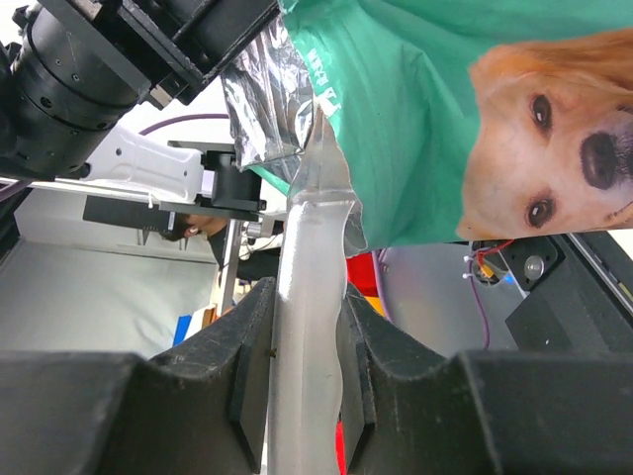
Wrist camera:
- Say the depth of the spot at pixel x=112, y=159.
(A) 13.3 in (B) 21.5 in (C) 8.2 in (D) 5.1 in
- A
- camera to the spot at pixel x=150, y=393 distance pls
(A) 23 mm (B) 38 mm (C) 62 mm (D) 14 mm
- B
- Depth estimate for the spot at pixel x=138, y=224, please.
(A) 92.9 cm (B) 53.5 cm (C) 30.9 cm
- A
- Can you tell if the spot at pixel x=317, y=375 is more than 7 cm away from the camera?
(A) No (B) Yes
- B
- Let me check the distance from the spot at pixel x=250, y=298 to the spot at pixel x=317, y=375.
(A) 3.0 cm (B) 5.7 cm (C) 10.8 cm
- A
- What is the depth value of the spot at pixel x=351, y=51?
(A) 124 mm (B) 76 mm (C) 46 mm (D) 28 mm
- A
